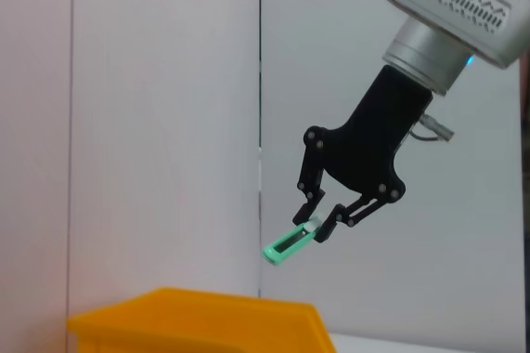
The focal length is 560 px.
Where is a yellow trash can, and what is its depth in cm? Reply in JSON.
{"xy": [163, 320], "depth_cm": 61.2}
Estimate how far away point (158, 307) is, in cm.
61.1
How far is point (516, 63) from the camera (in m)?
0.81
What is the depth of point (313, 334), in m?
0.54
